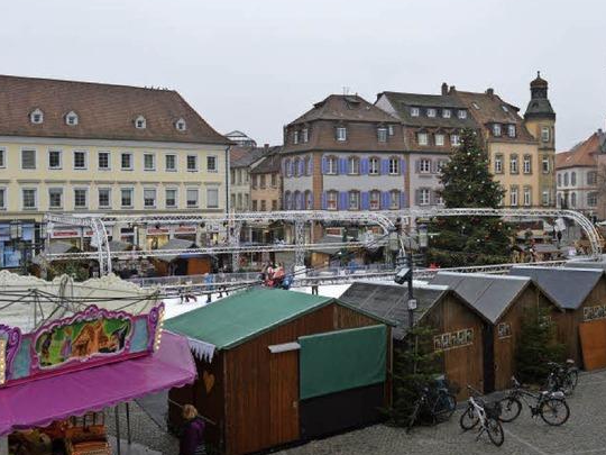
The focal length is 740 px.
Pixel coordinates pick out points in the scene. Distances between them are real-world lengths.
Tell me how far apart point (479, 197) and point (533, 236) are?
22.6 metres

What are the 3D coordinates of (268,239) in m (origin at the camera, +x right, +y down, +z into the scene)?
(-2.66, 0.96, 58.07)

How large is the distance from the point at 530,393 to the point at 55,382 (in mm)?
10141

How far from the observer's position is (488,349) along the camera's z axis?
18.3 metres

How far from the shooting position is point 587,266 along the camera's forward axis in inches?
991

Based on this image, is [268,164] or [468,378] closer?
[468,378]

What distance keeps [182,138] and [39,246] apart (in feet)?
79.9

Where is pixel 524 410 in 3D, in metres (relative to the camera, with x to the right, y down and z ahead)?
(4.99, 4.12, 16.64)

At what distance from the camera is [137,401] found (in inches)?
710

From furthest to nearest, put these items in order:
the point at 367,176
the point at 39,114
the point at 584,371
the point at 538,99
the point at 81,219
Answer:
1. the point at 538,99
2. the point at 367,176
3. the point at 39,114
4. the point at 81,219
5. the point at 584,371

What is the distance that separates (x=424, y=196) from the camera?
6121 centimetres

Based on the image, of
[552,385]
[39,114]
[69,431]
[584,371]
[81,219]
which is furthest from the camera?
[39,114]

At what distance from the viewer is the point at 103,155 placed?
164 feet

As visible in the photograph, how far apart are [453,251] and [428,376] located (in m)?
23.9

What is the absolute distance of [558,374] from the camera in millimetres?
17235

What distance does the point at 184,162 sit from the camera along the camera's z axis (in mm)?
52664

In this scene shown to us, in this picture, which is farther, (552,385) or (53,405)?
(552,385)

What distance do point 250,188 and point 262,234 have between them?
1129 cm

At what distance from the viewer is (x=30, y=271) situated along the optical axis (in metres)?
33.8

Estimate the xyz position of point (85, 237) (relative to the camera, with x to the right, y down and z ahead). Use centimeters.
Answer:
(-1363, 63, 4711)

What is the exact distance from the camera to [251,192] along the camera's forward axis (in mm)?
73086

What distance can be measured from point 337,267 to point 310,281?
3.51m

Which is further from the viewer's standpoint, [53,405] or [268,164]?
[268,164]
